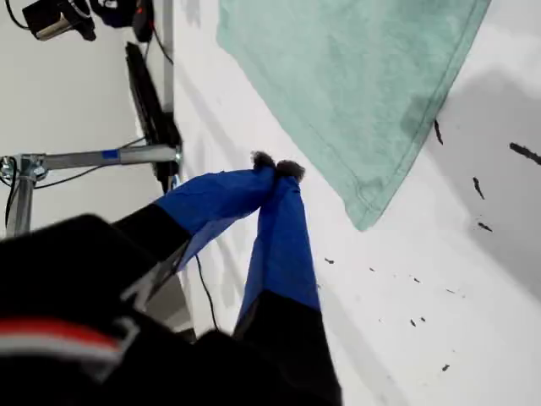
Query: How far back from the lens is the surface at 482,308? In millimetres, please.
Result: 153 mm
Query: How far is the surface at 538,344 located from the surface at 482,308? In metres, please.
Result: 0.021 m
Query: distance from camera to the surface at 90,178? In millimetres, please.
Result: 1135 mm
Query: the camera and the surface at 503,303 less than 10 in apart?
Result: yes
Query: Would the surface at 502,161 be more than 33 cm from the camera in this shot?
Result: no
